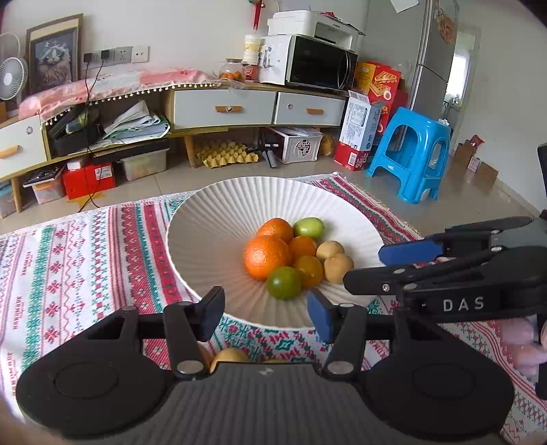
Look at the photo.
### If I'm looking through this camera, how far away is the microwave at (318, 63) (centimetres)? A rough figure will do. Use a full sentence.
Seen from the camera, the microwave at (318, 63) lies at a depth of 102 centimetres.

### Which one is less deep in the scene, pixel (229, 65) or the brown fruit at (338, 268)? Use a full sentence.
Between pixel (229, 65) and the brown fruit at (338, 268), the one closer to the camera is the brown fruit at (338, 268).

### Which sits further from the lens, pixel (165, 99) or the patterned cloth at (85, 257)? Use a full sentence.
Checking the patterned cloth at (85, 257) against pixel (165, 99), the farther from the camera turns out to be pixel (165, 99).

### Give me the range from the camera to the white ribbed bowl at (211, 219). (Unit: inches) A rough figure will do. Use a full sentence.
The white ribbed bowl at (211, 219) appears at a camera distance of 10 inches.

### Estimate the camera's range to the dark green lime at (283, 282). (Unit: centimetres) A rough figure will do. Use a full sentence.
The camera is separated from the dark green lime at (283, 282) by 19 centimetres.

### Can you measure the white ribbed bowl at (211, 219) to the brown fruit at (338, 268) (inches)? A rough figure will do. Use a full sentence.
From the white ribbed bowl at (211, 219) to the brown fruit at (338, 268) it is 5 inches.

